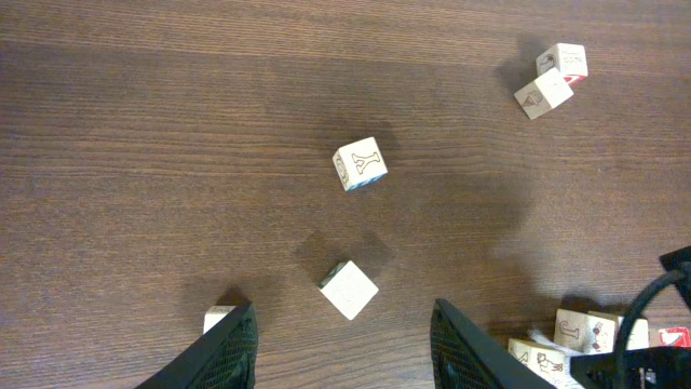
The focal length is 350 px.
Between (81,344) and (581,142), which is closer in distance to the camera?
(81,344)

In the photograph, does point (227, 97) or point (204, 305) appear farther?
point (227, 97)

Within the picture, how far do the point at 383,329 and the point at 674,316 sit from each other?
0.947ft

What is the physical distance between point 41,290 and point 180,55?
7.87 inches

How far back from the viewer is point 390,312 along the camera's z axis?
28.2cm

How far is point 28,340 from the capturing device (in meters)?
0.23

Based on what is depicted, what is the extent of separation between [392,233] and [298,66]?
0.17 m

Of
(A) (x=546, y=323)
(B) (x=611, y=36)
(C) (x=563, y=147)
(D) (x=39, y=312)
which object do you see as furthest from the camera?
(B) (x=611, y=36)

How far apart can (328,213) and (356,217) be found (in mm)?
24

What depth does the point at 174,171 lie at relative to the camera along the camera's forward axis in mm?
269

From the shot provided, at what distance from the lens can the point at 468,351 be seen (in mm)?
67

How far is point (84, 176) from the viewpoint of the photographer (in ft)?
0.84

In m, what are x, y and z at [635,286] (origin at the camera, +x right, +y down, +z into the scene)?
(0.276, 0.087, 0.330)

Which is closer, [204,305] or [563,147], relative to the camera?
[204,305]

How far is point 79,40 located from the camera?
0.27 meters

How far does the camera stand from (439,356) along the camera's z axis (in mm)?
86

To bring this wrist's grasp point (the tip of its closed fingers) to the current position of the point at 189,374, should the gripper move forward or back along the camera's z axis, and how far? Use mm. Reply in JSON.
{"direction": "back", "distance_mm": 36}

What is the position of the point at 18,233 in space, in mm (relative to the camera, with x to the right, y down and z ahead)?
(-228, 27, 242)

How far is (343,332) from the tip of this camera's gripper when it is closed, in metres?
0.19

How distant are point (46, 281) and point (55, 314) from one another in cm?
2.4

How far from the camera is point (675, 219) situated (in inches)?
13.89

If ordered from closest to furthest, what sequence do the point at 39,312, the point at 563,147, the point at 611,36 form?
the point at 39,312, the point at 563,147, the point at 611,36

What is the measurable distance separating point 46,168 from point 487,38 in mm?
395

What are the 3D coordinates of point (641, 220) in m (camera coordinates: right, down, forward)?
(0.294, 0.025, 0.345)

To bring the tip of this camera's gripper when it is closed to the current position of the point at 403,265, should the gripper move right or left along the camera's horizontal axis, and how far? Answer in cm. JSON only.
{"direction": "right", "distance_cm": 4.8}

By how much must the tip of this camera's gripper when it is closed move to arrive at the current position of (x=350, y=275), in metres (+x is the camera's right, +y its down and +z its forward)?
(0.004, 0.023, 0.155)

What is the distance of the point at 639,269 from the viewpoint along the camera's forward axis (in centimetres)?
33.4
